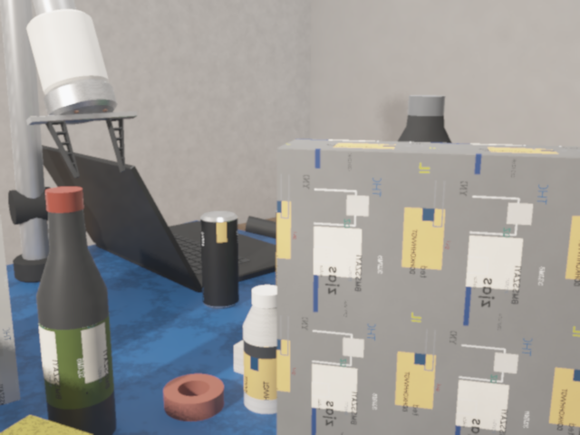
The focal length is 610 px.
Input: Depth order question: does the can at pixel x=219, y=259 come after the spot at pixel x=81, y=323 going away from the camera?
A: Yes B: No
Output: A
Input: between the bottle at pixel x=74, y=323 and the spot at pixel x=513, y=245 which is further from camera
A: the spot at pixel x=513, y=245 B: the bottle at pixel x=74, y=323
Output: B
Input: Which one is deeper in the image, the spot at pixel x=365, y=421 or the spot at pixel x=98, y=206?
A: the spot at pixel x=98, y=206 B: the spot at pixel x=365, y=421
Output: A
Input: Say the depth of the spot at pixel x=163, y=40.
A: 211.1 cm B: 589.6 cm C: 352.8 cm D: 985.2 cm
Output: C
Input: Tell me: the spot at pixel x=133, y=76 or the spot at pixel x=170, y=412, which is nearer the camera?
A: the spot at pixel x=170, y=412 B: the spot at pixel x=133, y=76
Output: A
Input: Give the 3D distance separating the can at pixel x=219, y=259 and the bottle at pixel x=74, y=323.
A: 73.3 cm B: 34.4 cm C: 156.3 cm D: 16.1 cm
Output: B
